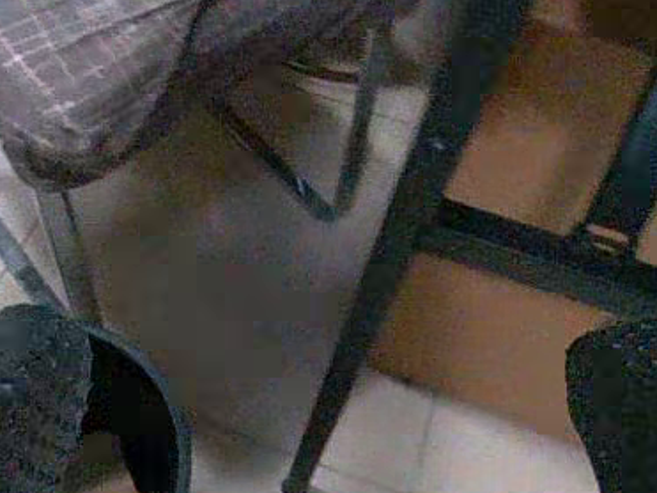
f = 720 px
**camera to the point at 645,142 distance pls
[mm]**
Around 358 mm.

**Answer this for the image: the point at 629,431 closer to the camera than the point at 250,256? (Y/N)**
Y.

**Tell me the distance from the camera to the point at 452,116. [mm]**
Around 332 mm.

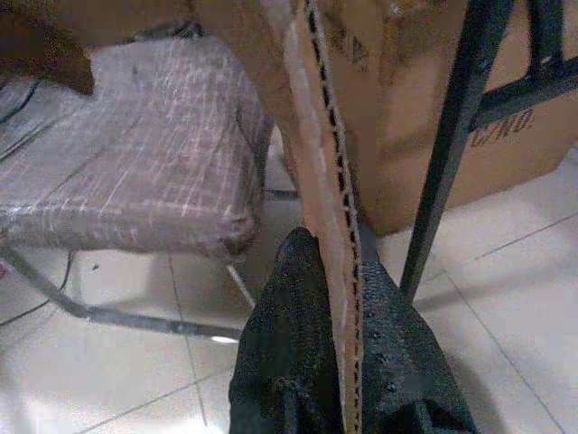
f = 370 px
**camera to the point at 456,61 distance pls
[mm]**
Around 318 mm.

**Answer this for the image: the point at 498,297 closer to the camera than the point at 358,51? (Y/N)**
N.

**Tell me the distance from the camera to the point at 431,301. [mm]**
Around 739 mm.

